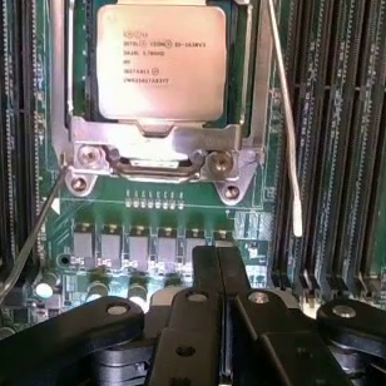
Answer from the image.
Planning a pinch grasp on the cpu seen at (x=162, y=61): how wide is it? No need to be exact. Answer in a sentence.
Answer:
The true width of the cpu seen at (x=162, y=61) is 4 cm.
